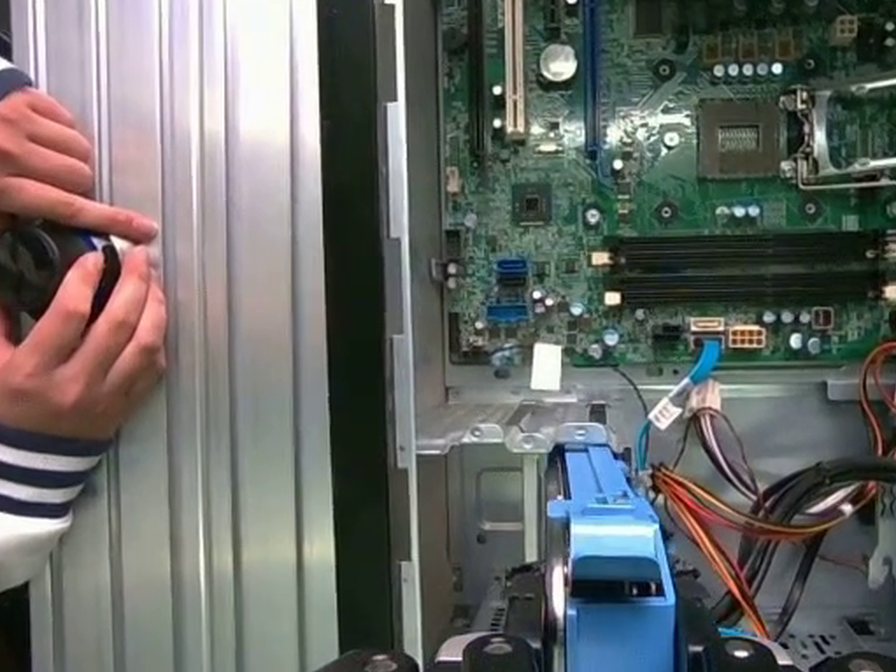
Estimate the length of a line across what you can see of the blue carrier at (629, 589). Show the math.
True size ≈ 2.1 cm
Edges: (567, 595), (672, 586)
Apparent size = √((672 - 567)² + (595 - 586)²) = 105 px
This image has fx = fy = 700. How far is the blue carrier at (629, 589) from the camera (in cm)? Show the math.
Depth = focal length × true size / apparent size = 700 × 2.1 / 105 = 14.0 cm
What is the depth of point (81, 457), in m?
0.396
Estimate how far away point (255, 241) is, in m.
0.408
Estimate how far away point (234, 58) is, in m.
0.404
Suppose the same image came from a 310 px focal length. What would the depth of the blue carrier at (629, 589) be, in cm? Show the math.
Depth = focal length × true size / apparent size = 310 × 2.1 / 105 = 6.2 cm
